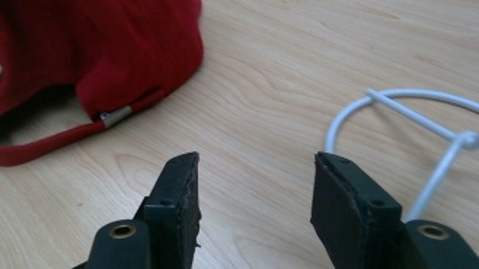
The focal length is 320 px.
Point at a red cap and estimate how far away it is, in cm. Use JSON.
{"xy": [102, 37], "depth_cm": 19.7}
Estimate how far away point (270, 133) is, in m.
0.217
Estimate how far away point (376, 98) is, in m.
0.225
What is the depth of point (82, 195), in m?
0.191
